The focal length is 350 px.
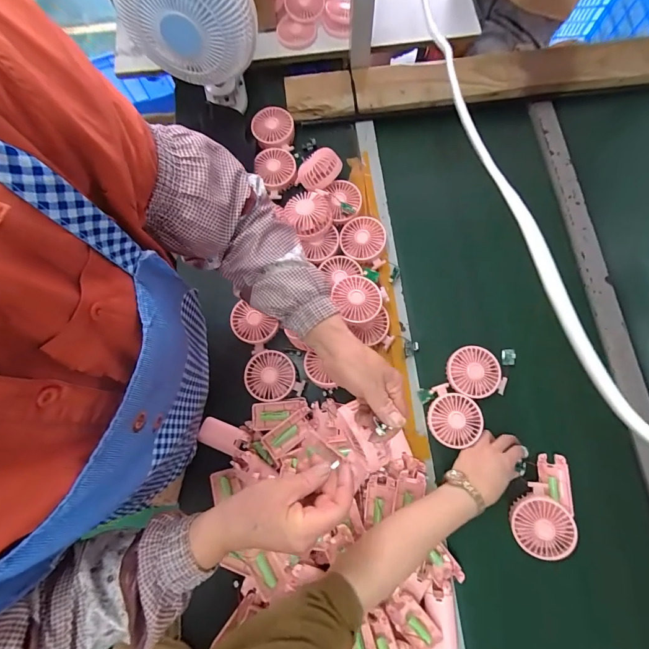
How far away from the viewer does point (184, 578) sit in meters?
0.306

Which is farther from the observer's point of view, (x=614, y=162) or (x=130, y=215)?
(x=614, y=162)

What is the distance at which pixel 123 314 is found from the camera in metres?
0.250

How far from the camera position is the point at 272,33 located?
0.786 metres

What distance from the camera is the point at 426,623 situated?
0.530m

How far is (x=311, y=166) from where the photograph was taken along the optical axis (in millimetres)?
691

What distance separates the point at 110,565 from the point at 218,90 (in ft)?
2.679

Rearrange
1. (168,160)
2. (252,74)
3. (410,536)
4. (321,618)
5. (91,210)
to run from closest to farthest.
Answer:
1. (91,210)
2. (168,160)
3. (321,618)
4. (410,536)
5. (252,74)

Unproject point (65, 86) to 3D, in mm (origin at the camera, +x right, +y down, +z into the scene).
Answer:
(-145, -134, 196)

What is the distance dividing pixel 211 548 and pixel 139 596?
59 millimetres

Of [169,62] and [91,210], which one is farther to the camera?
[169,62]

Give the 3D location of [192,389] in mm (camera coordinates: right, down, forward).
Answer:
(-174, 86, 471)

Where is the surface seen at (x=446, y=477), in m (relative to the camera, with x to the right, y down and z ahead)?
(0.189, 0.235, 0.544)

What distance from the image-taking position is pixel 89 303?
221 millimetres

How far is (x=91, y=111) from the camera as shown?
20.9cm

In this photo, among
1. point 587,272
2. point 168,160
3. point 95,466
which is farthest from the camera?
point 587,272

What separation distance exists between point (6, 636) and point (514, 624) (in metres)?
0.697

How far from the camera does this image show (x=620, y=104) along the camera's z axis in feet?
2.578

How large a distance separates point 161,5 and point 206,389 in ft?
1.865

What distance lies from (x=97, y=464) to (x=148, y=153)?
0.227 metres

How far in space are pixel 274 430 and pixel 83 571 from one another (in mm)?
322

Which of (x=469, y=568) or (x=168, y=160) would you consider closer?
(x=168, y=160)

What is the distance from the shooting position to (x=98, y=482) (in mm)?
247
